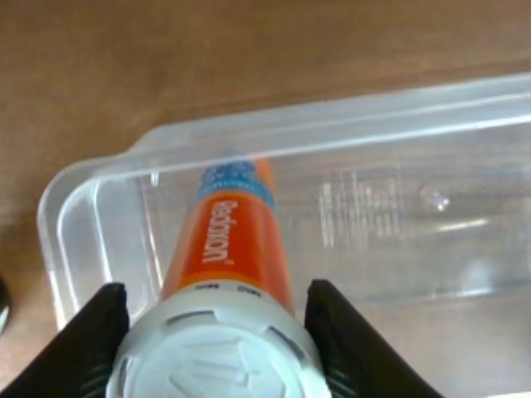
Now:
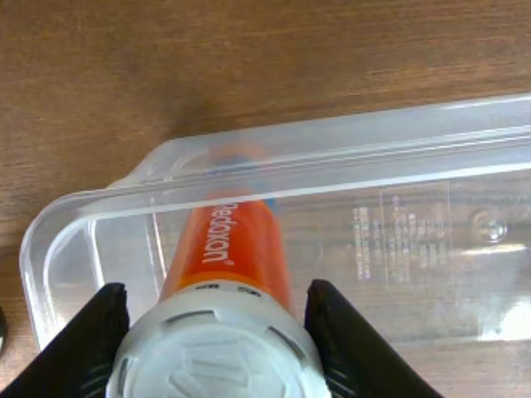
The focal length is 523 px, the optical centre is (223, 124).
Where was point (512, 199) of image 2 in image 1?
[452, 174]
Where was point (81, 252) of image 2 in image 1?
[86, 216]
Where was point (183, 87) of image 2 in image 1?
[168, 80]
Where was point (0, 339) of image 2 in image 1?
[6, 310]
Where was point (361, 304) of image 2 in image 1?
[327, 269]
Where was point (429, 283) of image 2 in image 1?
[385, 249]
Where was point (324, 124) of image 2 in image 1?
[291, 111]
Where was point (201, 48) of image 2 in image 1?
[183, 47]
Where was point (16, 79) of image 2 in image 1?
[20, 75]
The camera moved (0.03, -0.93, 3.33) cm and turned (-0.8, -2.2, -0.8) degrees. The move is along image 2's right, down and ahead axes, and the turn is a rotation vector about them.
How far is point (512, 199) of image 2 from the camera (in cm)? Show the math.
In image 1: (452, 174)
Lens distortion: small
With the camera's turn undone = (452, 174) rotated by (0.8, 2.2, 0.8) degrees = (475, 171)
Shift in x = 475 − 512 = -37 px
Pixels from centre = 475 − 223 = 252 px
Depth = (focal length × move right − pixels from centre × move ahead) ÷ shift = (523 × 0.03 − 252 × 3.33) ÷ (-37) = (15.69 − 839.16) ÷ (-37) = -823.47 ÷ (-37) = 22.3 cm
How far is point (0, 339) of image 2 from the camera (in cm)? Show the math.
In image 1: (6, 310)
Lens distortion: small
With the camera's turn undone = (6, 310) rotated by (0.8, 2.2, 0.8) degrees = (28, 296)
Shift in y = 296 − 339 = -43 px
Pixels from centre = 296 − 124 = 172 px
Depth = (focal length × move down − pixels from centre × move ahead) ÷ shift = (523 × (-0.93) − 172 × 3.33) ÷ (-43) = (-486.39 − 572.76) ÷ (-43) = -1059.15 ÷ (-43) = 24.6 cm
